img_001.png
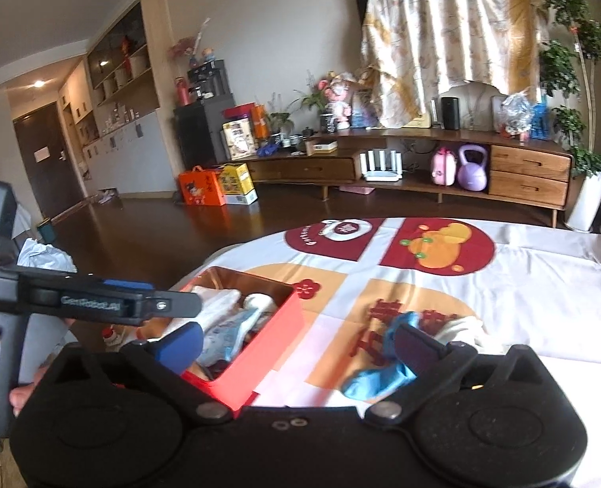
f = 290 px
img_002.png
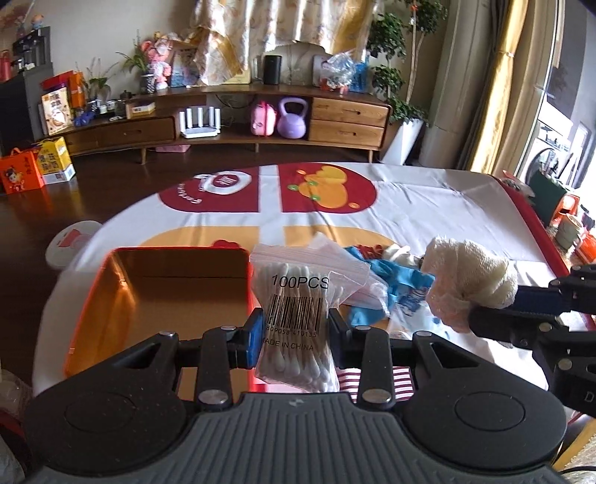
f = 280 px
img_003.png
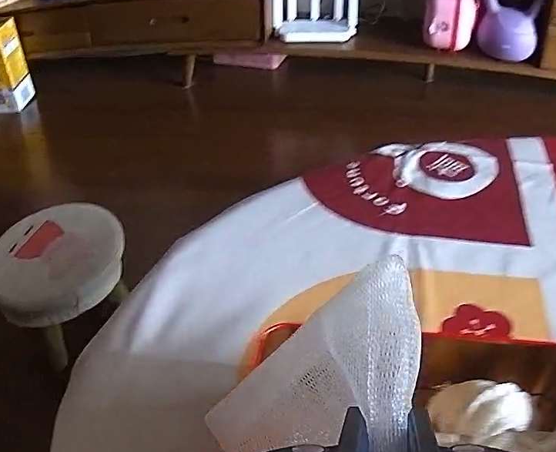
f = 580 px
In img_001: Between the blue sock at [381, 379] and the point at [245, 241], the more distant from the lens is the point at [245, 241].
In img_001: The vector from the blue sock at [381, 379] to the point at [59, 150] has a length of nineteen feet.
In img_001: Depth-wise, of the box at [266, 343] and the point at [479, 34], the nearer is the box at [266, 343].
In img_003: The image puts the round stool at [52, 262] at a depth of three feet.
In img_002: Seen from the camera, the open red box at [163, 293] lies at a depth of one foot.
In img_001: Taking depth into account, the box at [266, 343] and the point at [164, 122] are nine feet apart.
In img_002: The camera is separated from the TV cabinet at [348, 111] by five feet.
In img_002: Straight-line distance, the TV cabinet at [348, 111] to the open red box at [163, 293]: five feet.
